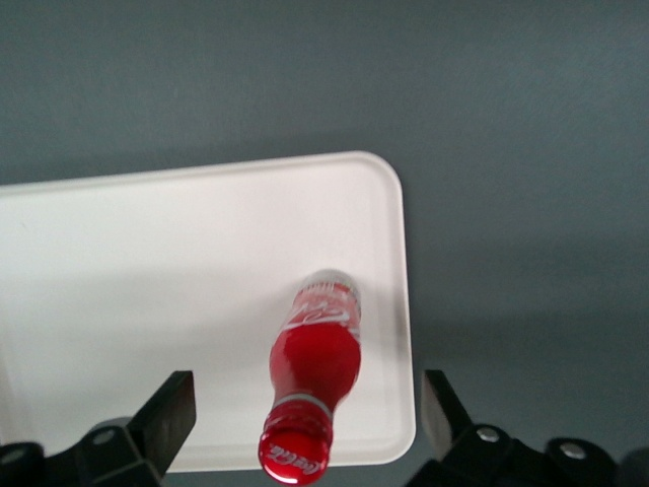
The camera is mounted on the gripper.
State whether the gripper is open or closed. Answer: open
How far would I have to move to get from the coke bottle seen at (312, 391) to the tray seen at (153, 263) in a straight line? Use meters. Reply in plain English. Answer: 0.202 m
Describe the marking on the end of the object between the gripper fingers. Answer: white cursive lettering on red
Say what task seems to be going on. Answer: The gripper seems to be about to pick up a red bottle from a white tray, or to have just placed it there.
